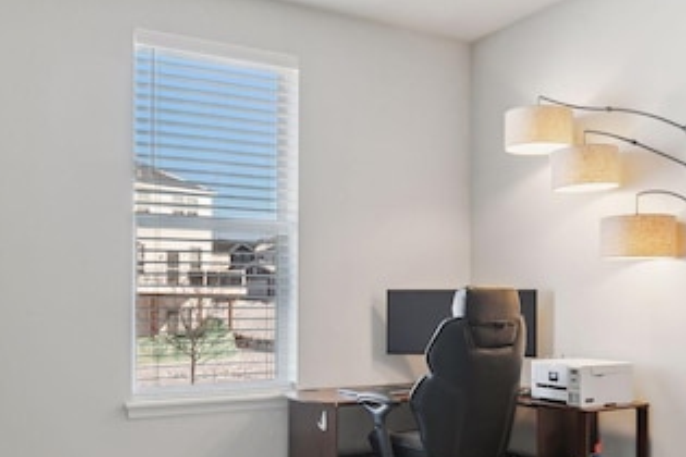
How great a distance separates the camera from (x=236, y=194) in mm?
4028

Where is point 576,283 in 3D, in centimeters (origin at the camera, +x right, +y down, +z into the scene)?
(111, 27, 391)

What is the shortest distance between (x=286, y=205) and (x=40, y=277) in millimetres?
1258

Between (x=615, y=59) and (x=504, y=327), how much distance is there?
55.0 inches

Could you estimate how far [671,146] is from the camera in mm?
3492

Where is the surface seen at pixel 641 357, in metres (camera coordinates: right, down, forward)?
(1.31, 0.57, 3.57)

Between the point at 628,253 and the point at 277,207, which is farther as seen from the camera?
the point at 277,207

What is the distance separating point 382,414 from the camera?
346cm

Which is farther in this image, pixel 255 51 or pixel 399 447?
pixel 255 51

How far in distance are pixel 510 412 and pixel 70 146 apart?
86.0 inches

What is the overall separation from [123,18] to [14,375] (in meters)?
1.64

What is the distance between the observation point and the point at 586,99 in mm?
3940

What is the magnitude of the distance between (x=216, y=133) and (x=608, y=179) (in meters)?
1.81

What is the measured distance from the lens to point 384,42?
4.49 meters

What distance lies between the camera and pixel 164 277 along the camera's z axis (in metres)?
3.82

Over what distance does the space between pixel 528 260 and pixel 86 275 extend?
2.17 metres

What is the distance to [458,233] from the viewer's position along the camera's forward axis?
4.62 m

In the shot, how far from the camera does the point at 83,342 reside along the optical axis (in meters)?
3.53

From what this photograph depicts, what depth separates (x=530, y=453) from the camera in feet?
13.7

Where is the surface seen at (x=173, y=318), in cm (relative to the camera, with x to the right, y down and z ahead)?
(-80, 43, 382)

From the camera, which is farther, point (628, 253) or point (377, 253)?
point (377, 253)
